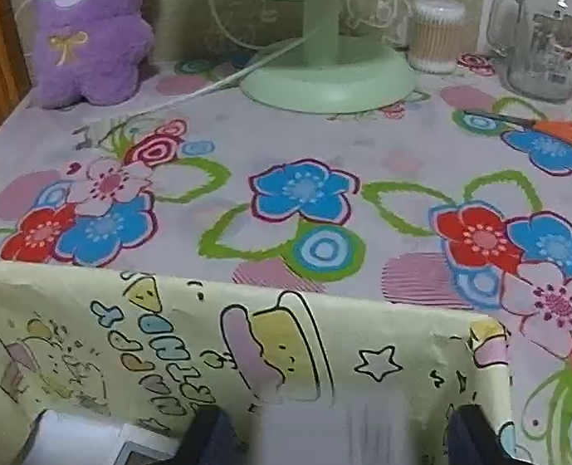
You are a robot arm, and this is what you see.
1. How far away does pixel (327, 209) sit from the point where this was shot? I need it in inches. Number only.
13.3
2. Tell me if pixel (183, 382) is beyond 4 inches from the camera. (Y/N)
Y.
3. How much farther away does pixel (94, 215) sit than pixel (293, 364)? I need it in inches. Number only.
7.7
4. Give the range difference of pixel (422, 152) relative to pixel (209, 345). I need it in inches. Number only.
9.3
